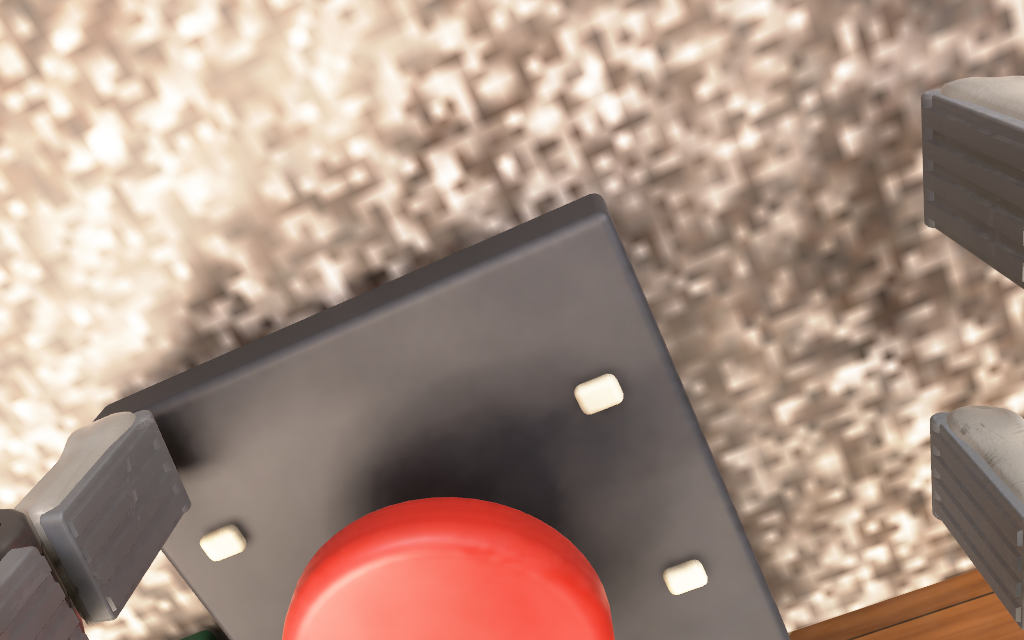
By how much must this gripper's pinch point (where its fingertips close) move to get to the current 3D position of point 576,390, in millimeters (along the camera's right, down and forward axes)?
(8, 0, 7)

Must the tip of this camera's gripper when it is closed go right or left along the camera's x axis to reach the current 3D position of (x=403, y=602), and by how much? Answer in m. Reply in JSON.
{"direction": "left", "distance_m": 0.020}

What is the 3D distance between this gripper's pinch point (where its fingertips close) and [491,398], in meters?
0.012

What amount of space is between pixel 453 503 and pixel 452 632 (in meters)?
0.021

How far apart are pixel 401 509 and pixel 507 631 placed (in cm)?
2.6

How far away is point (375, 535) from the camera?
0.445ft

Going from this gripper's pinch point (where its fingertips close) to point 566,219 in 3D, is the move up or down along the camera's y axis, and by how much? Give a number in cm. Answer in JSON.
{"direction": "up", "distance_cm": 2.9}

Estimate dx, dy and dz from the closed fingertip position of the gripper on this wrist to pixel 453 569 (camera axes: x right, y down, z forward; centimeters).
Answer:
(-1.2, 2.7, -1.2)

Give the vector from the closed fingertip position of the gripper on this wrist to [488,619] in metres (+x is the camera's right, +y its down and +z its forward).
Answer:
(-0.007, 0.036, -0.008)

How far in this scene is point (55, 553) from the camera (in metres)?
0.126

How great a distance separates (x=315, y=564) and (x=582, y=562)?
43 mm

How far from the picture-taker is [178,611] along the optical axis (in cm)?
19.1

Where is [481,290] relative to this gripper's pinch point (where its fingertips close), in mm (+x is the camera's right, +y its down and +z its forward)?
(-8, -17, 2)

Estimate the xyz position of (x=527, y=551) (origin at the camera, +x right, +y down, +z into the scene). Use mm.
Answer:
(2, 36, 135)

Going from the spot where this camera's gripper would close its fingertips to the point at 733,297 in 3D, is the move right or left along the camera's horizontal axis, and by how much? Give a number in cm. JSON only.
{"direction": "right", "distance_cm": 3.8}

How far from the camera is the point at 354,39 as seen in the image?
14.3 cm

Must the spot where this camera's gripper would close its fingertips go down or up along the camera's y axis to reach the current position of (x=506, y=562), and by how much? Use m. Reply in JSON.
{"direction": "down", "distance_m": 0.025}

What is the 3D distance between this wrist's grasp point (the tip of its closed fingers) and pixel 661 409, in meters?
0.027

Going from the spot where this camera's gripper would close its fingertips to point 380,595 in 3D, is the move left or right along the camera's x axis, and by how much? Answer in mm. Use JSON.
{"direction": "left", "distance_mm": 24}

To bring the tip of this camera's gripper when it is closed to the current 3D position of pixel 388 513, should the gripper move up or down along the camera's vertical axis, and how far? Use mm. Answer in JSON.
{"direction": "down", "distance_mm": 19}
